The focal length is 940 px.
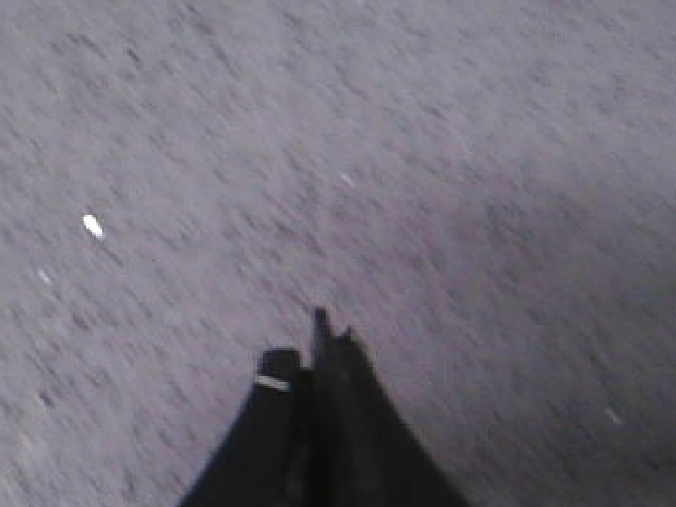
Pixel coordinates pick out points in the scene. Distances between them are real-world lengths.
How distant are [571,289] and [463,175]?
0.160ft

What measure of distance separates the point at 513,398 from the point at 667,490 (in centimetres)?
4.9

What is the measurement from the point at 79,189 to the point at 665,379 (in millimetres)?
192

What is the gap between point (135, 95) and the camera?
1.033 feet

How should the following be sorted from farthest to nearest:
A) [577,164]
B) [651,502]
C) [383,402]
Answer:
[577,164] → [651,502] → [383,402]

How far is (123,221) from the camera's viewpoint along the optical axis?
0.304m

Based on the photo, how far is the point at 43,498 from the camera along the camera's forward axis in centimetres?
28.4

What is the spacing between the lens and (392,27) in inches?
12.69

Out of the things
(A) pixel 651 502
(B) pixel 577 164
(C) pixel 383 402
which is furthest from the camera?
(B) pixel 577 164

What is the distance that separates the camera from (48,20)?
0.321 m

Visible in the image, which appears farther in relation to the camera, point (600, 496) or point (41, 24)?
point (41, 24)

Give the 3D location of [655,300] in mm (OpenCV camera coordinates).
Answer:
(98, 14, 301)

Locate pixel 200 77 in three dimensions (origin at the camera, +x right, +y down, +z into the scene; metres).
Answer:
(-0.047, -0.060, 0.317)

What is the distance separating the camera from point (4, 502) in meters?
0.284

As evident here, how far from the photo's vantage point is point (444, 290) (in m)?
0.301

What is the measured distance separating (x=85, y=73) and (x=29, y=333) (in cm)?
8.9

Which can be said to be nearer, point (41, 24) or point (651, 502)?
point (651, 502)

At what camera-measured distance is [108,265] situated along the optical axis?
301 mm

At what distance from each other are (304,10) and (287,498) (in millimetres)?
262

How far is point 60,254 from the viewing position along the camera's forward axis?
0.990ft

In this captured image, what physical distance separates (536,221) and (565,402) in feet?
0.184

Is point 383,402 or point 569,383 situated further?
point 569,383

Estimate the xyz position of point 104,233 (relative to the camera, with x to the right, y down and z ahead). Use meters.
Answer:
(-0.075, -0.006, 0.303)
